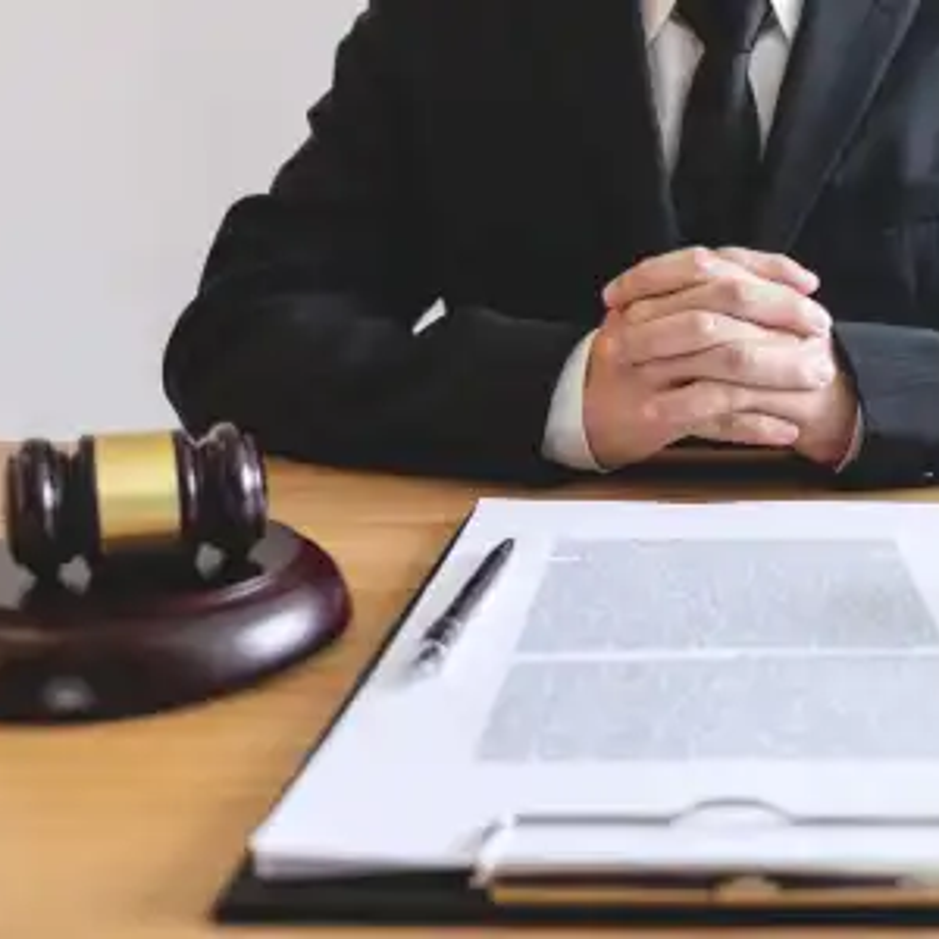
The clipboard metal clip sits 0.678 metres from the camera.
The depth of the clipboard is 0.674 metres.
